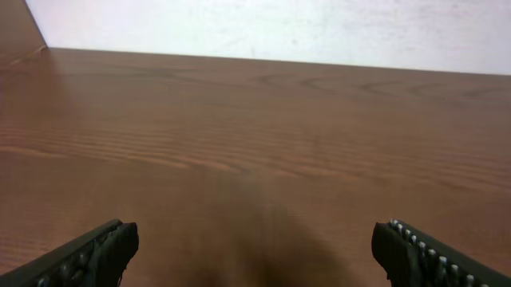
<question>What is the fingertip distance to the wooden side board at (256, 155)? No need to be exact. Don't use digits.</question>
<answer>twenty-four centimetres</answer>
